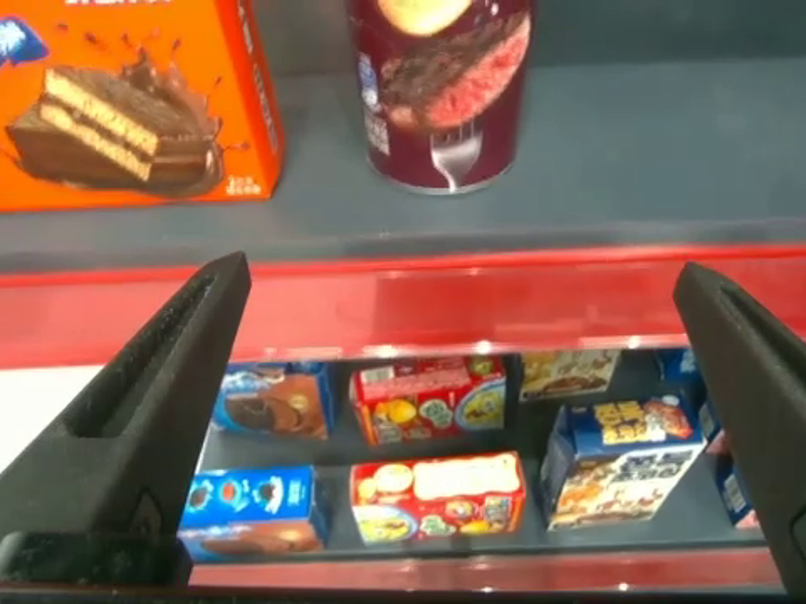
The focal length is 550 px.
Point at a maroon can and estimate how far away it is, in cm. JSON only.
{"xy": [440, 84], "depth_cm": 19.3}
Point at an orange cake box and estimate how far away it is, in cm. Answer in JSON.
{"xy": [66, 101], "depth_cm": 19.6}
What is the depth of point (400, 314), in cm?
20.8
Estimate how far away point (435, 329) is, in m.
0.21
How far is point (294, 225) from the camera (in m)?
0.22
